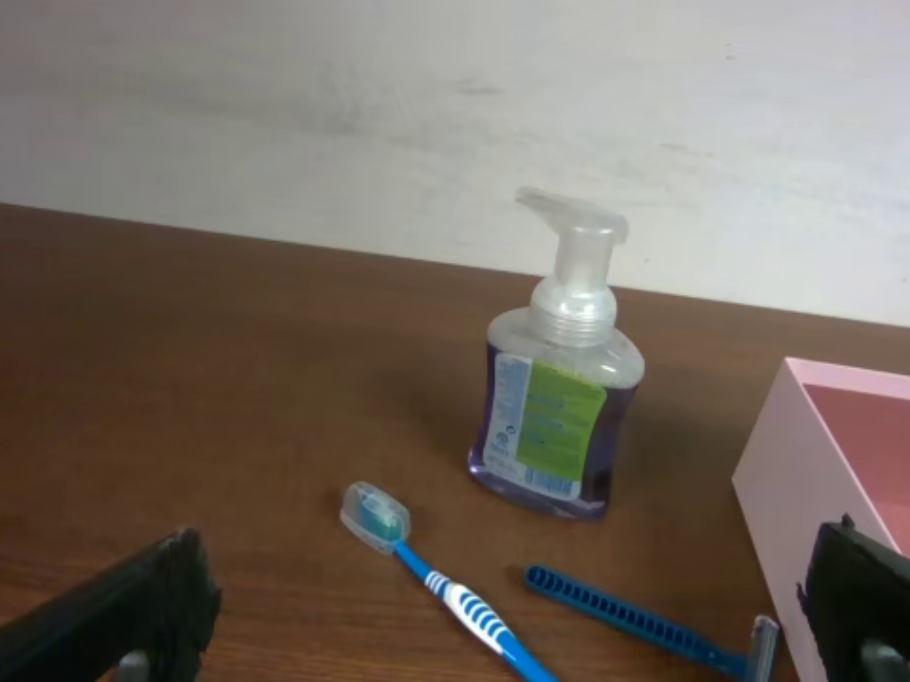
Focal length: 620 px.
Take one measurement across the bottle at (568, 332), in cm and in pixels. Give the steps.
Actual span ≈ 16.5 cm
Opposite edges: (531, 507), (596, 207)
Apparent span = √((596 - 531)² + (507 - 207)²) = 307 px
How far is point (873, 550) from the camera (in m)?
0.082
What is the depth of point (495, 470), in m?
0.343
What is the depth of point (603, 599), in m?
0.288
